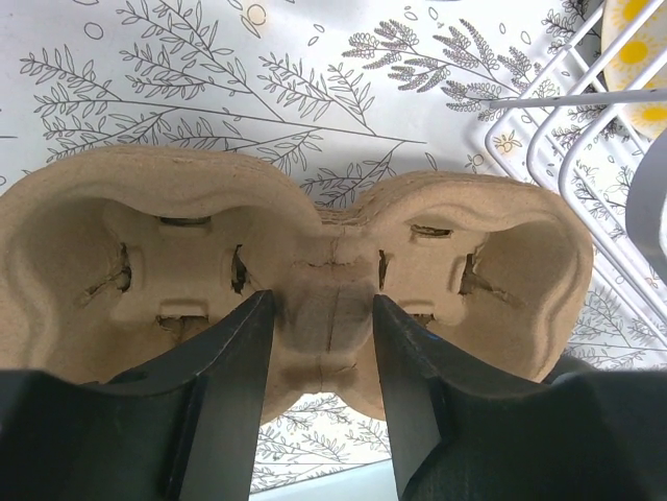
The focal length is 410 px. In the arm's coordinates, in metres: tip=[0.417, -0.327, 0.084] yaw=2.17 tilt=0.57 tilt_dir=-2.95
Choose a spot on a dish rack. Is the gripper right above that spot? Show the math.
Dish rack: at (617, 271)
Where the gripper would land: (321, 303)
Error right in the image ≈ 0.204 m
Error up in the image ≈ -0.031 m (measured in the arm's xy plane; from this camera angle, the point appears above the landing spot)
Image right, in the arm's axes = (cos(yaw), sin(yaw)) = (cos(2.17), sin(2.17)) = (-0.564, 0.826)
Image up, in the arm's axes = (-sin(yaw), cos(yaw)) = (-0.826, -0.564)
Move = error right × image right + error up × image up = 0.204 × (-0.564, 0.826) + (-0.031) × (-0.826, -0.564) = (-0.089, 0.186) m
Target = tip + move = (0.417, -0.327) + (-0.089, 0.186) = (0.328, -0.141) m
Length of the move = √((-0.089)² + 0.186²) = 0.206 m
Lined up (within 0.02 m)? 0.206 ≥ 0.02, so no
